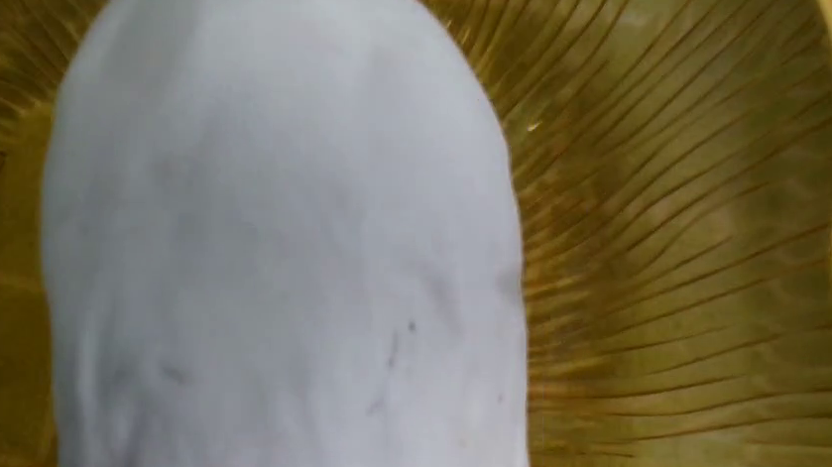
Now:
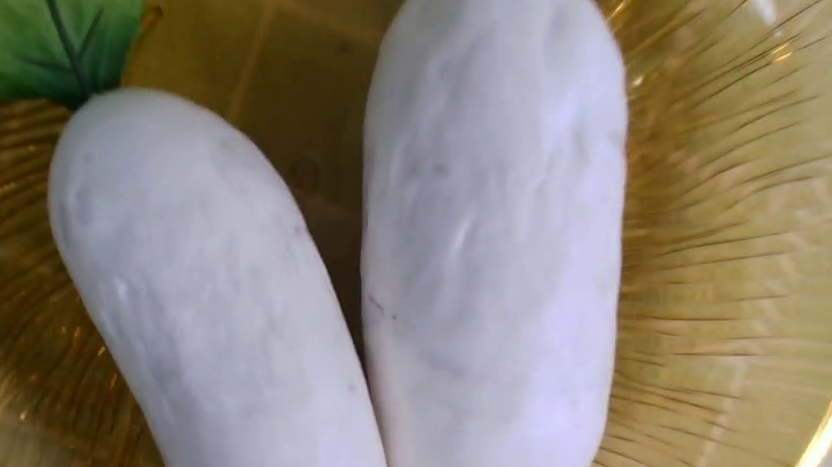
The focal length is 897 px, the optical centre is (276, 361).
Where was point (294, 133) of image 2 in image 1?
hidden
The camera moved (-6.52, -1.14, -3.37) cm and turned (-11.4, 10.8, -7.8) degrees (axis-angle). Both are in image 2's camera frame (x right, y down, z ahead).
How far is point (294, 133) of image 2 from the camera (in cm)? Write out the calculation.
Match in image 1: hidden, so can't triangulate
Depth by eye ≈ 21.6 cm
